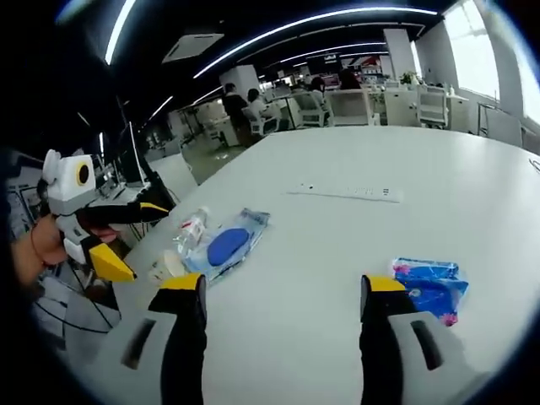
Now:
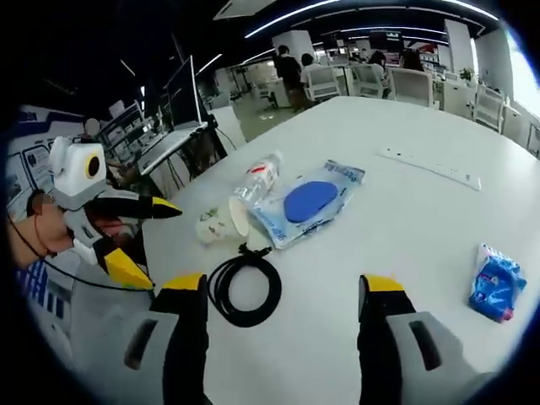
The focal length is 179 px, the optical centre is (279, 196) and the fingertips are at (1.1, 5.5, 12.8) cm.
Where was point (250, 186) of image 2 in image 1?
[181, 240]
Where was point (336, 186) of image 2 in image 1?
[247, 230]
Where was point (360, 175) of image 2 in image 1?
[266, 218]
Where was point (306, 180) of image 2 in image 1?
[225, 228]
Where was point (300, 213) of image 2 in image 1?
[219, 257]
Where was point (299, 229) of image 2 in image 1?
[217, 271]
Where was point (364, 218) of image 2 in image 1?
[268, 255]
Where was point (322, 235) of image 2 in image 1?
[236, 274]
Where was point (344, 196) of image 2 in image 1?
[252, 239]
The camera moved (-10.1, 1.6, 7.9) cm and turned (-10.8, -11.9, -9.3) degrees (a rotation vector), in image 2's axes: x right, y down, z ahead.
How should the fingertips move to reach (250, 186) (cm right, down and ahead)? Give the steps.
Match in image 1: (181, 240)
Lens distortion: too large to triangulate
Estimated depth ≈ 33.4 cm
Right of the camera = (x - centre x) · depth / focal length = (250 - 279) · 33.4 / 179 = -5.4 cm
Down from the camera = (y - centre y) · depth / focal length = (186 - 196) · 33.4 / 179 = -1.9 cm
Offset = (right, down, depth) - fingertips = (-5.4, -1.9, 33.4) - (1.1, 5.5, 12.8) = (-6.5, -7.4, 20.6) cm
Between the fingers? no
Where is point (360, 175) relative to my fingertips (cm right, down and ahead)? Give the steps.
Match in image 1: (266, 218)
Lens distortion: too large to triangulate
Estimated depth ≈ 30.8 cm
Right of the camera ≈ 15.3 cm
Down from the camera ≈ -3.9 cm
Offset = (right, down, depth) - fingertips = (15.3, -3.9, 30.8) - (1.1, 5.5, 12.8) = (14.2, -9.4, 18.0) cm
Between the fingers? no
